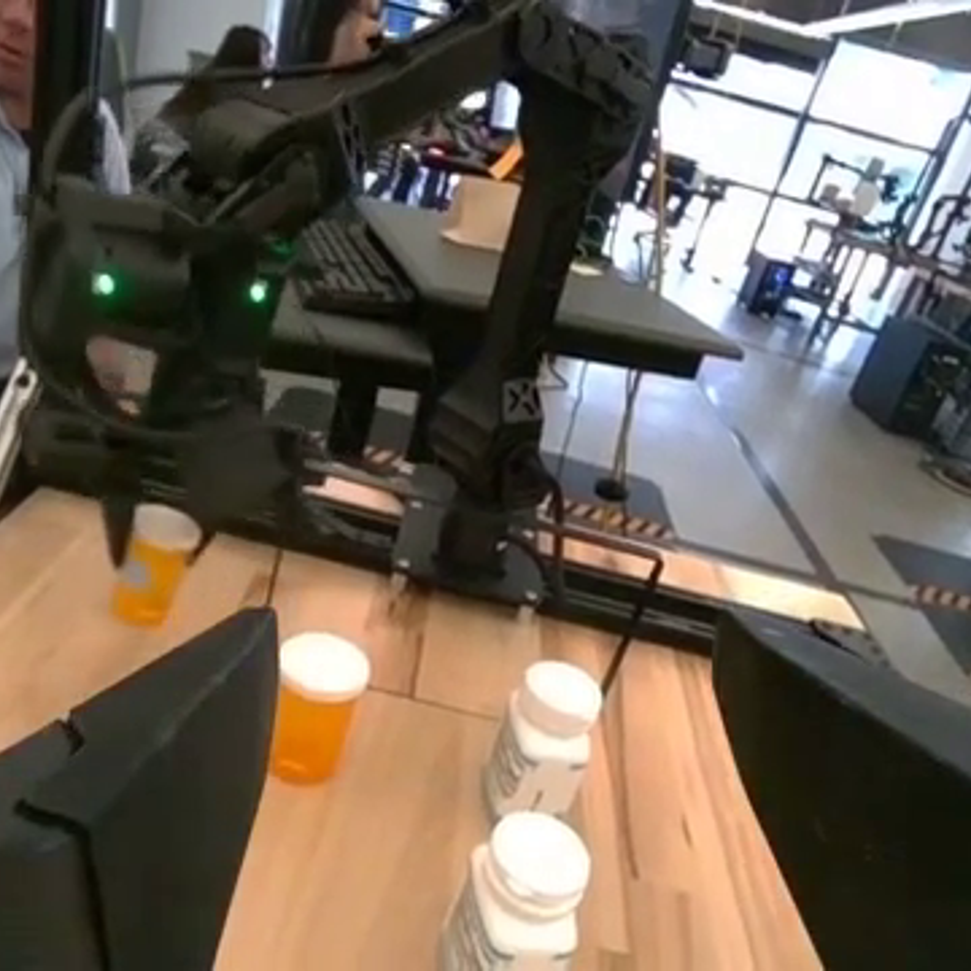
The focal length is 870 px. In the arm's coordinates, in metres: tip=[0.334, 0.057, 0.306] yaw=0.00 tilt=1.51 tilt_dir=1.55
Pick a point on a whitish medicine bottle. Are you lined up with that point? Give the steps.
Whitish medicine bottle: at (513, 918)
Spot straight below the gripper: below the image
Error right in the image ≈ 0.074 m
Error up in the image ≈ 0.144 m
Image right, in the arm's axes = (cos(yaw), sin(yaw)) = (cos(0.00), sin(0.00)) = (1.000, 0.000)
Image up, in the arm's axes = (-sin(yaw), cos(yaw)) = (0.000, 1.000)
Move = error right × image right + error up × image up = 0.074 × (1.000, 0.000) + 0.144 × (0.000, 1.000) = (0.074, 0.144) m
Goal = tip + move = (0.334, 0.057) + (0.074, 0.144) = (0.408, 0.201) m
Length of the move = √(0.074² + 0.144²) = 0.162 m
Lined up (within 0.02 m)? 0.162 ≥ 0.02, so no
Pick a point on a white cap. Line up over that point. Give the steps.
White cap: at (327, 664)
Spot straight below the gripper: below the image
Error right in the image ≈ -0.014 m
Error up in the image ≈ 0.271 m
Image right, in the arm's axes = (cos(yaw), sin(yaw)) = (cos(0.00), sin(0.00)) = (1.000, 0.000)
Image up, in the arm's axes = (-sin(yaw), cos(yaw)) = (0.000, 1.000)
Move = error right × image right + error up × image up = -0.014 × (1.000, 0.000) + 0.271 × (0.000, 1.000) = (-0.014, 0.271) m
Goal = tip + move = (0.334, 0.057) + (-0.014, 0.271) = (0.320, 0.328) m
Length of the move = √((-0.014)² + 0.271²) = 0.271 m
Lined up before the move (within 0.02 m)? 0.271 ≥ 0.02, so no
